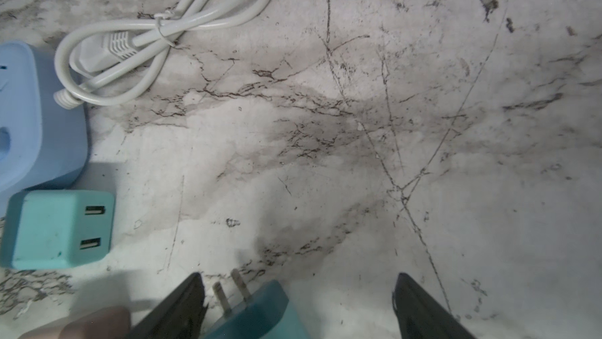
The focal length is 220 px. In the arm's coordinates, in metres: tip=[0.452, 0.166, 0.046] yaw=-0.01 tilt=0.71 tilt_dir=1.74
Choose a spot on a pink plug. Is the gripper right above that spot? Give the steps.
Pink plug: at (77, 338)
Going straight down, the gripper lands at: (307, 269)
Gap right in the picture ≈ -0.111 m
Gap up in the picture ≈ -0.027 m
Picture right, in the arm's axes = (cos(yaw), sin(yaw)) = (cos(-0.01), sin(-0.01)) = (1.000, -0.010)
Picture up, in the arm's axes = (-sin(yaw), cos(yaw)) = (0.010, 1.000)
Move = gap right * picture right + gap up * picture up = -0.111 * (1.000, -0.010) + (-0.027) * (0.010, 1.000) = (-0.111, -0.026) m
Target = tip + move = (0.452, 0.166) + (-0.111, -0.026) = (0.341, 0.140) m
Distance to move = sqrt((-0.111)^2 + (-0.026)^2) = 0.114 m
Lined up (within 0.02 m)? 0.114 >= 0.02, so no
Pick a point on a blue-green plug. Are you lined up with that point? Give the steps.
Blue-green plug: at (254, 328)
Going straight down, the gripper lands at: (307, 269)
Gap right in the picture ≈ -0.021 m
Gap up in the picture ≈ -0.017 m
Picture right, in the arm's axes = (cos(yaw), sin(yaw)) = (cos(-0.01), sin(-0.01)) = (1.000, -0.010)
Picture up, in the arm's axes = (-sin(yaw), cos(yaw)) = (0.010, 1.000)
Move = gap right * picture right + gap up * picture up = -0.021 * (1.000, -0.010) + (-0.017) * (0.010, 1.000) = (-0.021, -0.017) m
Target = tip + move = (0.452, 0.166) + (-0.021, -0.017) = (0.431, 0.149) m
Distance to move = sqrt((-0.021)^2 + (-0.017)^2) = 0.027 m
Lined up (within 0.02 m)? 0.027 >= 0.02, so no
